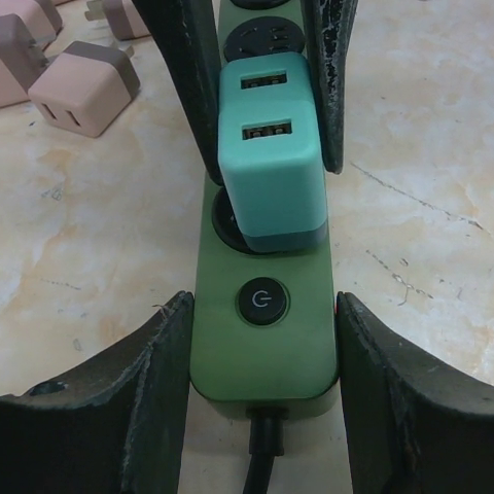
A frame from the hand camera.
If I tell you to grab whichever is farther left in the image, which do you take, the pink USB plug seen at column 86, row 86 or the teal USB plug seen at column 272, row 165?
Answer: the pink USB plug
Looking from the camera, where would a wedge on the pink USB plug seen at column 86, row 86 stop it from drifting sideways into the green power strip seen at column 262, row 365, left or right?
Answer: right
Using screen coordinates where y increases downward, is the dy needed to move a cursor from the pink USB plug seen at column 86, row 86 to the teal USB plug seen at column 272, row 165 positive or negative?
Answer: positive
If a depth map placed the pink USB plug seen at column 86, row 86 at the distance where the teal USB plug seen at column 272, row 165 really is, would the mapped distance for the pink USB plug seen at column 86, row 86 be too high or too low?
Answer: too low
